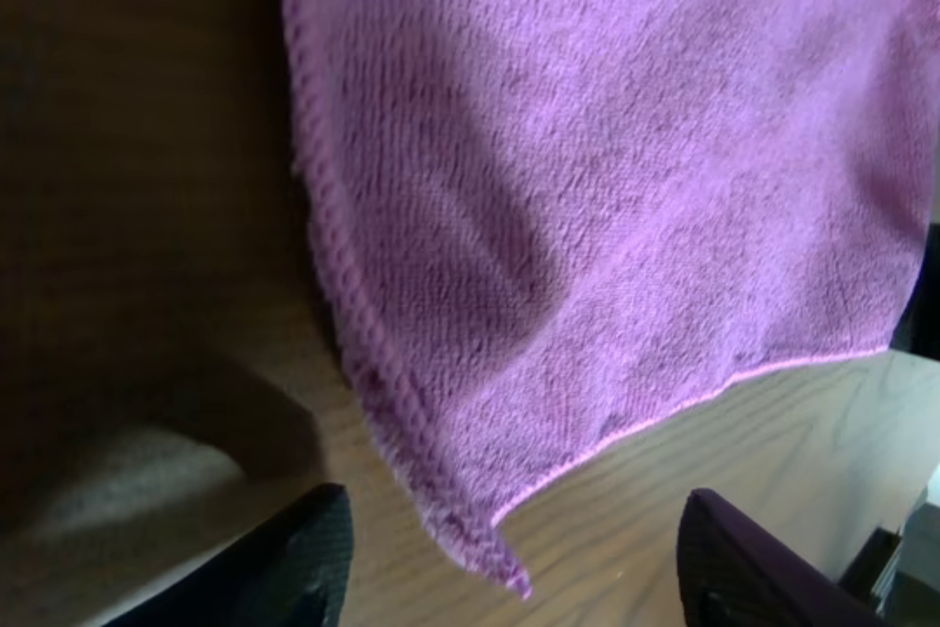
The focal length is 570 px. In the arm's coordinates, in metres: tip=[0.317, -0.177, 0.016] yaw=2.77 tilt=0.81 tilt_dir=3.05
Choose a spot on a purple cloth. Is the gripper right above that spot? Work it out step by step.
Purple cloth: at (617, 176)
Where the gripper would land: (450, 480)
Gap right in the picture ≈ 0.054 m
Gap up in the picture ≈ 0.055 m
Picture right, in the arm's axes = (cos(yaw), sin(yaw)) = (cos(2.77), sin(2.77)) = (-0.932, 0.363)
Picture up, in the arm's axes = (-sin(yaw), cos(yaw)) = (-0.363, -0.932)
Move = gap right × picture right + gap up × picture up = 0.054 × (-0.932, 0.363) + 0.055 × (-0.363, -0.932) = (-0.070, -0.032) m
Goal = tip + move = (0.317, -0.177) + (-0.070, -0.032) = (0.247, -0.209) m
Distance to move = √((-0.070)² + (-0.032)²) = 0.077 m
Lined up (within 0.02 m)? 0.077 ≥ 0.02, so no
